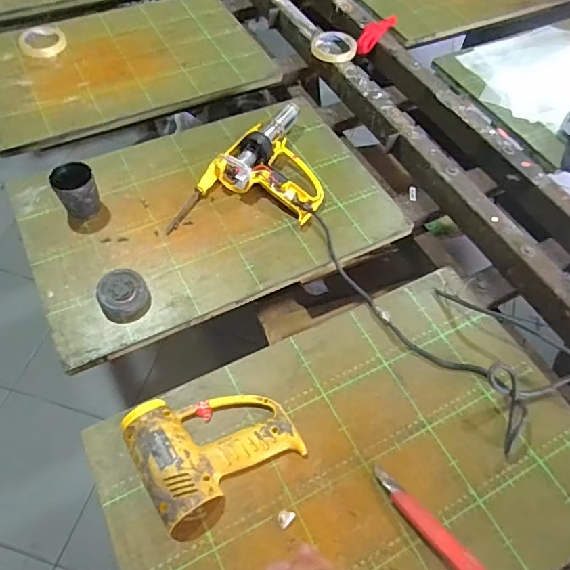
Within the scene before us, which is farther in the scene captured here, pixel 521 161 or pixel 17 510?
pixel 17 510

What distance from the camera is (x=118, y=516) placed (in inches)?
21.99

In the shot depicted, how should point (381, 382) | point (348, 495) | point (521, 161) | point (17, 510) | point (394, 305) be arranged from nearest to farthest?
point (348, 495) < point (381, 382) < point (394, 305) < point (521, 161) < point (17, 510)

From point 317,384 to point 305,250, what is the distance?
23.1cm

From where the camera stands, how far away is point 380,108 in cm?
95.2

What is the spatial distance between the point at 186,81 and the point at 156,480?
832 mm

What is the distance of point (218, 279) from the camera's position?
0.751m

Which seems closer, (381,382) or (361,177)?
(381,382)

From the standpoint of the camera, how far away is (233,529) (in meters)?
0.556

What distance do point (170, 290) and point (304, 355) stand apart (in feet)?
0.757

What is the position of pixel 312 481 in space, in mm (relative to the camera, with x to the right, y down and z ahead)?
(34, 242, 588)

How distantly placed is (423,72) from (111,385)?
1.307 meters

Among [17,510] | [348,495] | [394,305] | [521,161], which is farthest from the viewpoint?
[17,510]

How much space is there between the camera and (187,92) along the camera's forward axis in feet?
3.379

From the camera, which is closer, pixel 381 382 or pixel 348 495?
pixel 348 495

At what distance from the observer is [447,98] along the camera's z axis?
0.985 meters

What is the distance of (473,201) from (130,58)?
0.802 m

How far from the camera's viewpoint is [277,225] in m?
0.821

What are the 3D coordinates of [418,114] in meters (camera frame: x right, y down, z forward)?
(0.300, -0.383, 1.071)

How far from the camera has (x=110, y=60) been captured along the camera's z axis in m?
1.062

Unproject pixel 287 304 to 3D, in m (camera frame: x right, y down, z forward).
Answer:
(0.007, 0.061, 1.507)

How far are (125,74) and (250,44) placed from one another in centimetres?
29.8

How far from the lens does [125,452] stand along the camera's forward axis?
0.594 meters
